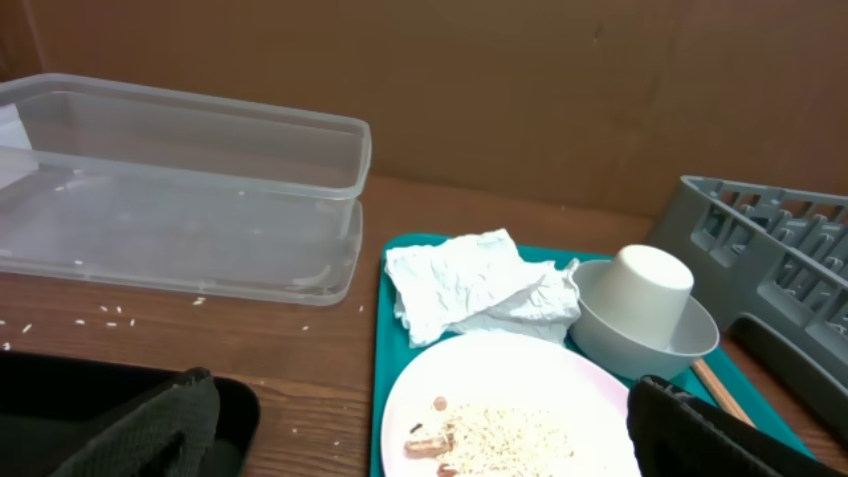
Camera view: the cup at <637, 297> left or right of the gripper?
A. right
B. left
A. right
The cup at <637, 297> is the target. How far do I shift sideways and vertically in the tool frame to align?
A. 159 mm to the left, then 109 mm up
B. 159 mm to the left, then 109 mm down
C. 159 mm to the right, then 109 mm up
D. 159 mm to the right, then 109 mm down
D. 159 mm to the right, then 109 mm down
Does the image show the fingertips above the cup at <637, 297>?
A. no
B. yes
A. no
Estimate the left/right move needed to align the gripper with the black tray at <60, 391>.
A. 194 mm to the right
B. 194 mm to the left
B. 194 mm to the left
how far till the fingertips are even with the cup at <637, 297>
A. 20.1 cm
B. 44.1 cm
A. 20.1 cm
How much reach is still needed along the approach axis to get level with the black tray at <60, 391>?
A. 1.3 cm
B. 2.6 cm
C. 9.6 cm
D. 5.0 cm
C. 9.6 cm
